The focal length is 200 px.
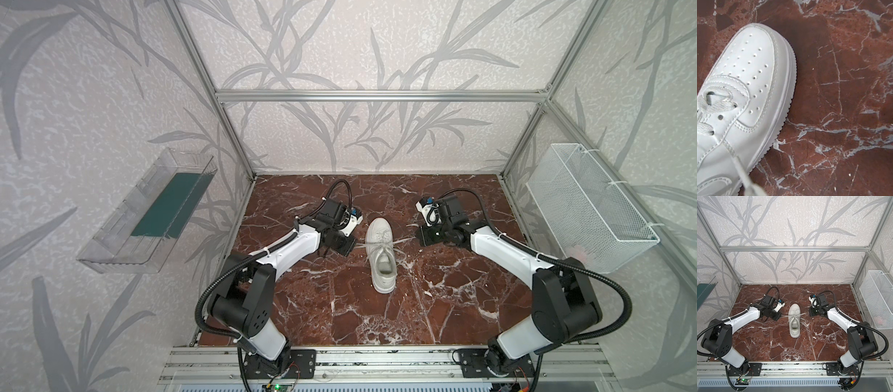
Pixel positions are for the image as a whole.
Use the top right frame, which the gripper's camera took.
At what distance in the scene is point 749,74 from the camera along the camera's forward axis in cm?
17.5

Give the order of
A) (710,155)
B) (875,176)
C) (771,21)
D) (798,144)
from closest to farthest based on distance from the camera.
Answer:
1. (710,155)
2. (875,176)
3. (798,144)
4. (771,21)

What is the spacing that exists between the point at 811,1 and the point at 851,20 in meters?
0.053

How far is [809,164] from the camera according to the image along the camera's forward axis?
19.9 centimetres

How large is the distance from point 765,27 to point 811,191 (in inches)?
6.08

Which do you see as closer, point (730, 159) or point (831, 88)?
point (730, 159)

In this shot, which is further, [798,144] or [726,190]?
[798,144]

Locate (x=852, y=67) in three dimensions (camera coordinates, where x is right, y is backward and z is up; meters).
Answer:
(0.059, -0.210, 0.028)

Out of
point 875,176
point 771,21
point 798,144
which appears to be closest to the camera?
point 875,176

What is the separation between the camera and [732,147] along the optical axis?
164 mm

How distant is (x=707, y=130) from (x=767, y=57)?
3.04 inches

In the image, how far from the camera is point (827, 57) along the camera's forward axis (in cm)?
22.1

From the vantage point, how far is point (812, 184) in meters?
0.194

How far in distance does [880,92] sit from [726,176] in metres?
0.157

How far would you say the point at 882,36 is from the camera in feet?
0.685

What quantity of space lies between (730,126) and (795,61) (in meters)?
0.096

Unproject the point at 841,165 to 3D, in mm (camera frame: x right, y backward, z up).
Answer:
(45, -190, -62)

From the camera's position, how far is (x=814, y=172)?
0.196 meters

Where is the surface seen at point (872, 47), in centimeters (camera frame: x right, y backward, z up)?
(7.8, -20.9, 4.7)

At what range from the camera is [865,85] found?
0.202 m

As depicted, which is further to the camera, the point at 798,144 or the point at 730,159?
the point at 798,144

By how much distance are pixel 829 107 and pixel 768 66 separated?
0.073 metres

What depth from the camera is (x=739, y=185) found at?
0.178 m
